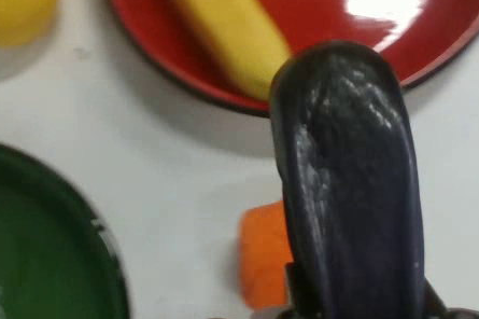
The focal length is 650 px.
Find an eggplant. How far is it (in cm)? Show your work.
Pixel: (344, 150)
Edge pixels: (289, 233), (421, 214)
Span in pixels = √((421 − 289)² + (233 − 214)²) = 133 px
Actual span ≈ 3.0 cm
Distance = focal length × actual span ÷ span in pixels = 650 × 3.0 ÷ 133 = 14.7 cm
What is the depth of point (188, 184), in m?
0.383
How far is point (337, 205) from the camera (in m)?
0.146
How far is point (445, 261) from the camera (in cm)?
36.4
